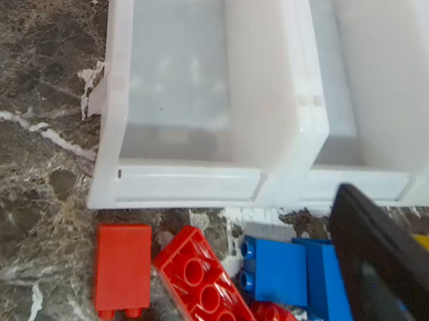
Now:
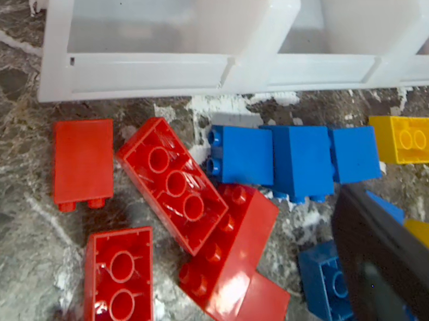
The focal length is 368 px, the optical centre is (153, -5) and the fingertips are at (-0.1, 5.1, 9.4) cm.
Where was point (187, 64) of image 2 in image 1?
[222, 178]
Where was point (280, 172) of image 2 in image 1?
[313, 293]
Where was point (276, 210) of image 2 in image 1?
out of view
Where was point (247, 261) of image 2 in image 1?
out of view
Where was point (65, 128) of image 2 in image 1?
[107, 232]
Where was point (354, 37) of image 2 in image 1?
[388, 151]
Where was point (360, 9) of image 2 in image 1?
[393, 124]
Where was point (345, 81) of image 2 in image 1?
[379, 198]
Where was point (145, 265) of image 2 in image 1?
out of view
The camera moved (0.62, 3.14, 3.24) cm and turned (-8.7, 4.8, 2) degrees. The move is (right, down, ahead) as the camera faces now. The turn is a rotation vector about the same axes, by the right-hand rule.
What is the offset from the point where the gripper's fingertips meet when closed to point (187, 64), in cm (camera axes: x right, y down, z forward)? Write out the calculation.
In image 1: (222, 178)
Lens distortion: small, but non-square pixels can throw off triangulation
Depth: about 20.7 cm
Right of the camera: about 1.9 cm
Down from the camera: about 3.6 cm
From the fingertips = (right, down, depth) - fingertips = (1.9, 3.6, 20.7) - (-0.1, 5.1, 9.4) = (2.0, -1.5, 11.3) cm
If I closed now, would that point be between the fingertips? no
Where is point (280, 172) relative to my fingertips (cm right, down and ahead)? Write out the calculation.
In image 1: (313, 293)
Lens distortion: small, but non-square pixels can throw off triangulation
Depth: about 24.0 cm
Right of the camera: about 8.3 cm
Down from the camera: about 10.8 cm
From the fingertips = (right, down, depth) - fingertips = (8.3, 10.8, 24.0) - (-0.1, 5.1, 9.4) = (8.4, 5.7, 14.6) cm
If I closed now, would that point be between the fingertips? no
